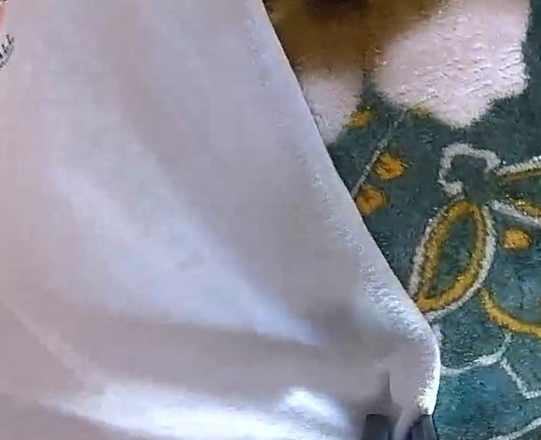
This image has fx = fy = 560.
The camera is separated from the cream flower at (457, 48) by 0.150 m.
As the crow flies, the spot at pixel (145, 231) to the cream flower at (457, 48) is 0.119 m.
The spot at pixel (304, 422) has a depth from the camera of 0.158 m.
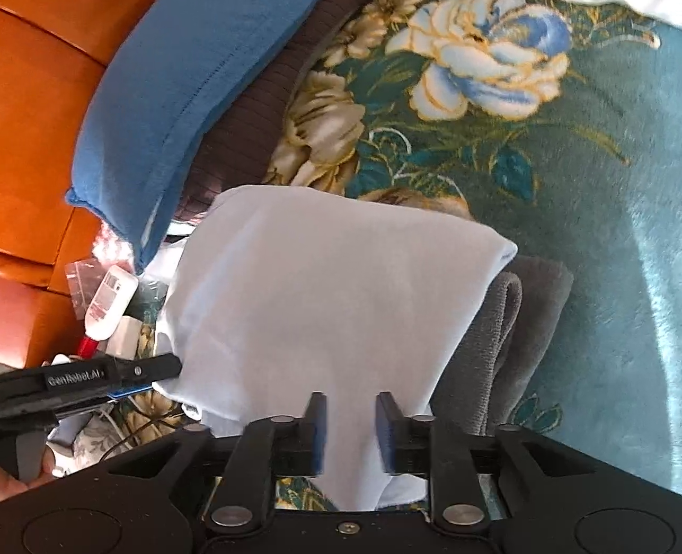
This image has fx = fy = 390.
The camera is separated from the spot at pixel (241, 100) by 0.357 m.
As the crow flies, the spot at pixel (89, 261) to the spot at pixel (241, 100) is 0.286 m.
The spot at pixel (373, 73) has a depth from the camera of 0.382 m.
